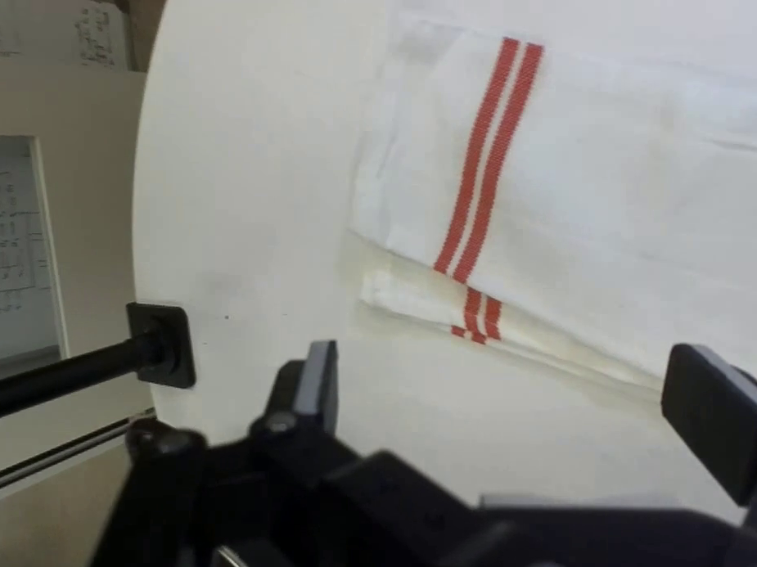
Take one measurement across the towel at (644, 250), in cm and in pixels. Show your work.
Real span ≈ 16.2 cm
Edge pixels: (618, 381), (681, 69)
Apparent span = √((681 - 618)² + (381 - 69)²) = 318 px
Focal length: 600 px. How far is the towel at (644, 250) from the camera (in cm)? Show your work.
Depth = focal length × real span / apparent span = 600 × 16.2 / 318 = 30.6 cm
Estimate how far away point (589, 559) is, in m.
0.09
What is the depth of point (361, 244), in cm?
41.2
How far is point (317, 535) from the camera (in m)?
0.10
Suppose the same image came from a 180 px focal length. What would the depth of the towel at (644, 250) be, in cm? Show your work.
Depth = focal length × real span / apparent span = 180 × 16.2 / 318 = 9.2 cm
